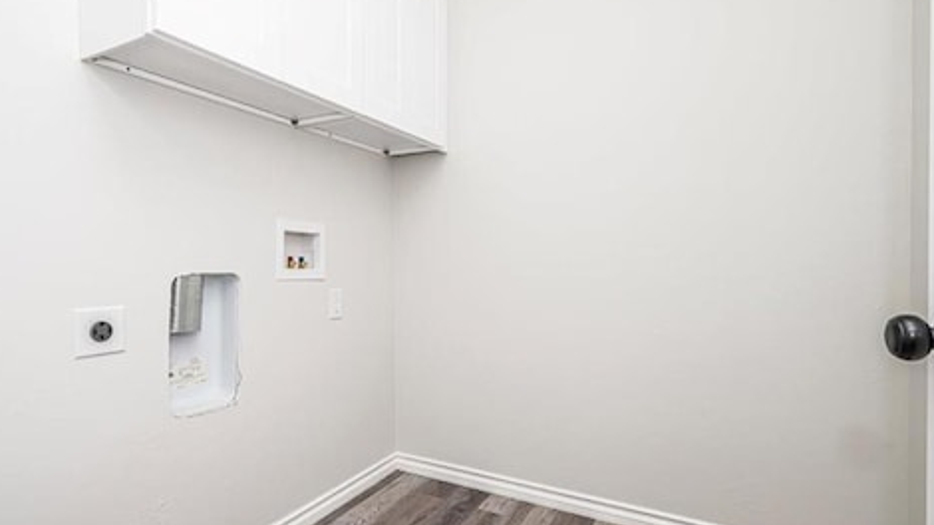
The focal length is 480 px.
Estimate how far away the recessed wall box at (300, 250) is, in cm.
188.9
